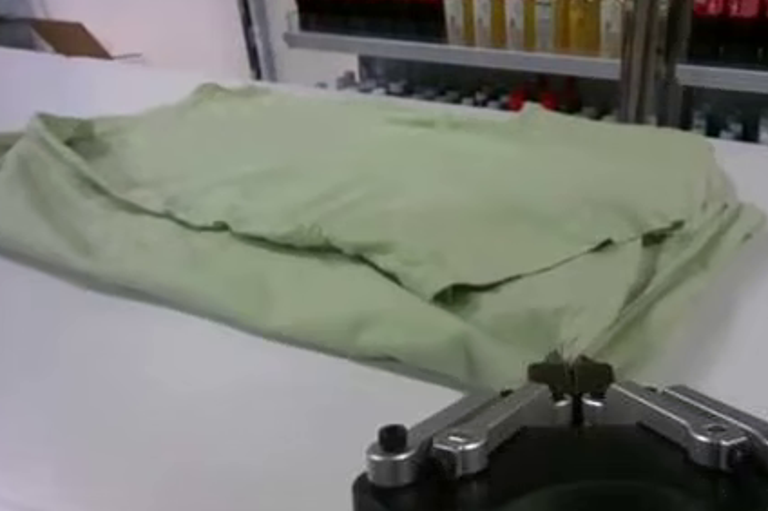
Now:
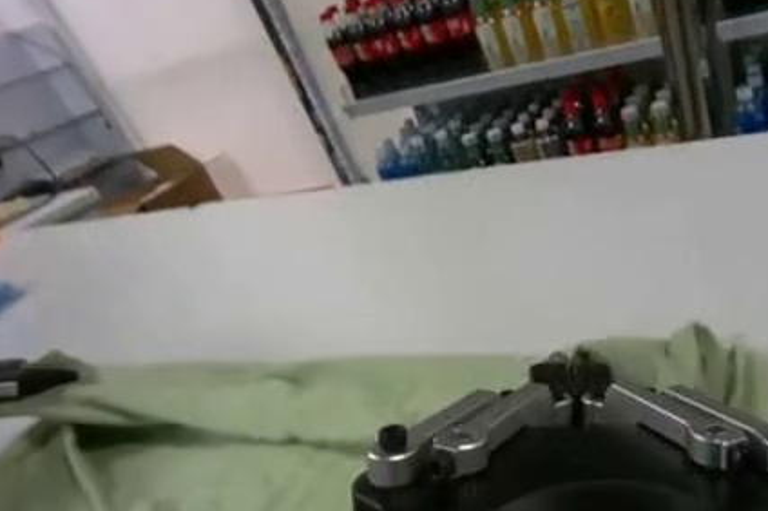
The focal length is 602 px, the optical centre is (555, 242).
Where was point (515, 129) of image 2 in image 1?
hidden
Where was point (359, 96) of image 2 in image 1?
[304, 28]
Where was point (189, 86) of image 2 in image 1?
out of view
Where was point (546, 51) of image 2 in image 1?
[508, 41]
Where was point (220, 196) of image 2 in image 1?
hidden
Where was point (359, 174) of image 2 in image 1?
hidden
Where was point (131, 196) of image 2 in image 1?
hidden
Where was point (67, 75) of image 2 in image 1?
out of view
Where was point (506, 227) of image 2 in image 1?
[412, 151]
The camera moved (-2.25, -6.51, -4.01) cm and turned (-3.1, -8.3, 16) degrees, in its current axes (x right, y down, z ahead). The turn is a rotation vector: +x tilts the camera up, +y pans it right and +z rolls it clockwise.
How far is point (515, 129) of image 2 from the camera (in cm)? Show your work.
In image 1: hidden, so can't triangulate
Estimated depth: about 148.4 cm
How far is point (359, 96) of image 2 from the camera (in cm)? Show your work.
In image 1: (304, 28)
Lens distortion: small
Corrected for the turn = (304, 28) rotated by (3.1, 8.3, -16) degrees = (346, 67)
Parallax in y = 67 - 96 = -29 px
Pixels from centre = 67 - 242 = -175 px
Depth = (focal length * move down - pixels from centre * move ahead) / parallax = (602 * (-6.51) - (-175) * (-4.01)) / (-29) = (-3919.02 - 701.75) / (-29) = -4620.77 / (-29) = 159.3 cm
